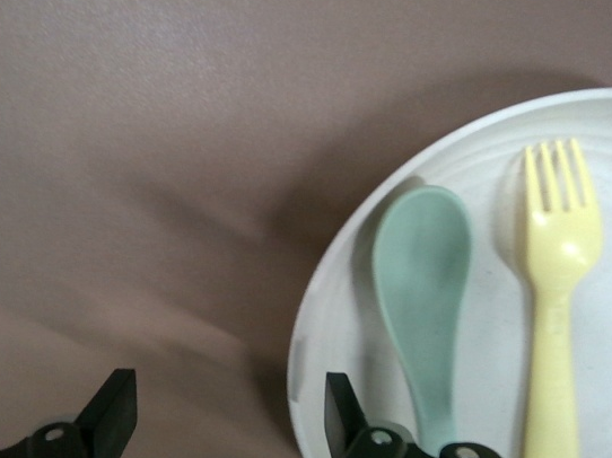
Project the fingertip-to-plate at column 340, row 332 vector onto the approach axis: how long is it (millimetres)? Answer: ~19 mm
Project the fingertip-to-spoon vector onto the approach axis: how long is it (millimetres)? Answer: ~8 mm
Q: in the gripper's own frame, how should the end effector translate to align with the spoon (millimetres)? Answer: right by 74 mm, up by 61 mm
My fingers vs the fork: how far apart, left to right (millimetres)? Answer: right by 125 mm
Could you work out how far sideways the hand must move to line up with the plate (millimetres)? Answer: right by 44 mm
